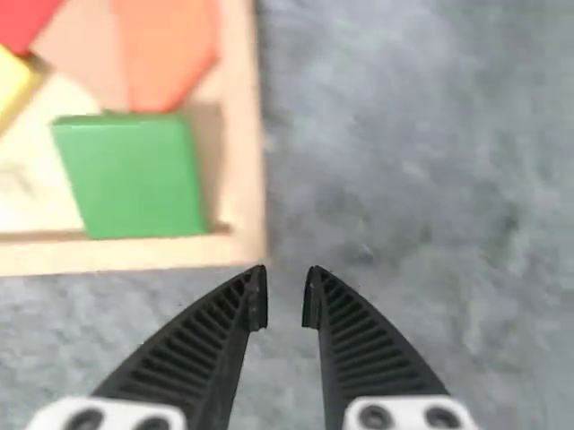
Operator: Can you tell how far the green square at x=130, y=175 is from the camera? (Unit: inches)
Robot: ~4.7 inches
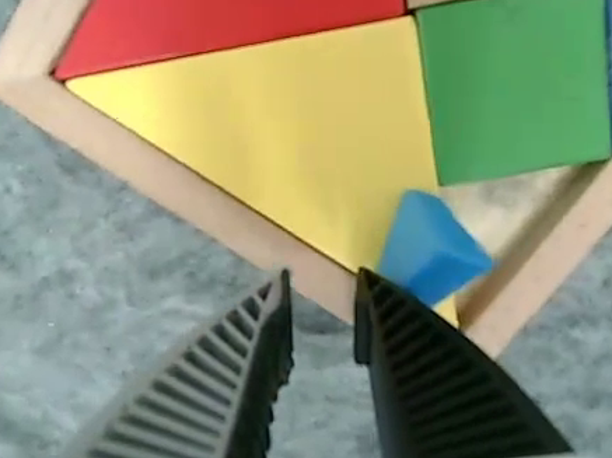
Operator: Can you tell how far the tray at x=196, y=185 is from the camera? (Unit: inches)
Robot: ~5.0 inches
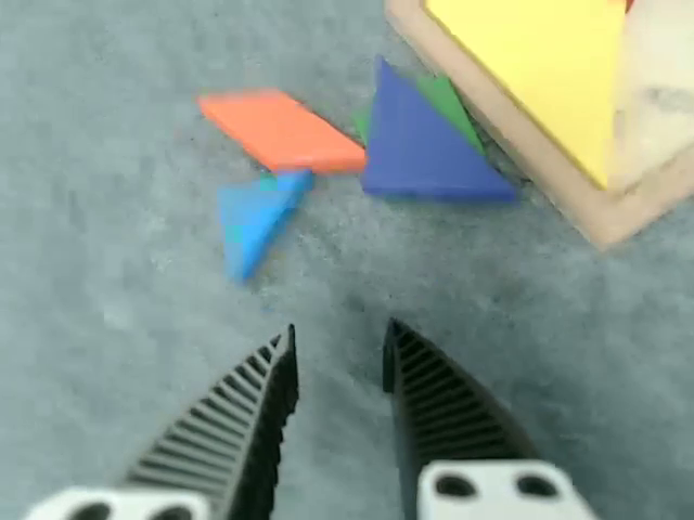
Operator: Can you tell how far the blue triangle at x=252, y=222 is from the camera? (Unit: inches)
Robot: ~6.6 inches
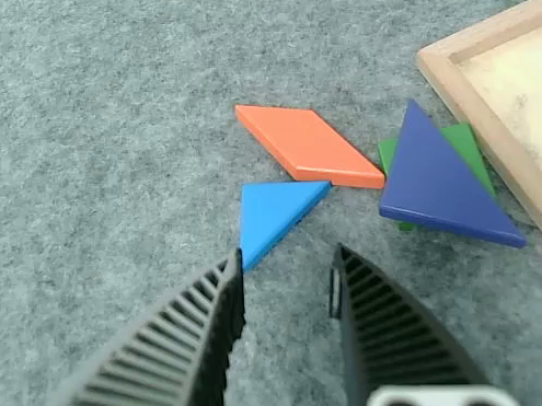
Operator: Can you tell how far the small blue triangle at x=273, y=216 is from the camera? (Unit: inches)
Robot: ~7.0 inches
